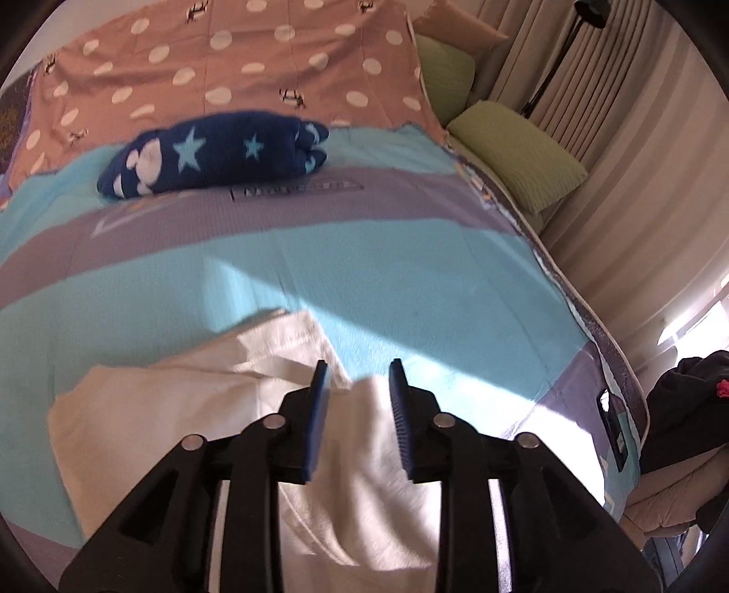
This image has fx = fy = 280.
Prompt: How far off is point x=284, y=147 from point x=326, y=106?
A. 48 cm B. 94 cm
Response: A

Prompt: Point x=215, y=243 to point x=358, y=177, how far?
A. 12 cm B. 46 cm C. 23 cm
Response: C

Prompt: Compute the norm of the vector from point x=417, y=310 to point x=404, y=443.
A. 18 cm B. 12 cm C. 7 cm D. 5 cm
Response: A

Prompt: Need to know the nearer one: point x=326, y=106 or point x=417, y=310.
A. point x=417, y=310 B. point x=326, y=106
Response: A

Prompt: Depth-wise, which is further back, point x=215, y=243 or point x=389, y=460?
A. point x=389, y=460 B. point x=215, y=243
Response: B

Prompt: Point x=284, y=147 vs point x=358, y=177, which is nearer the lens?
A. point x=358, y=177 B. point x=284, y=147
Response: B

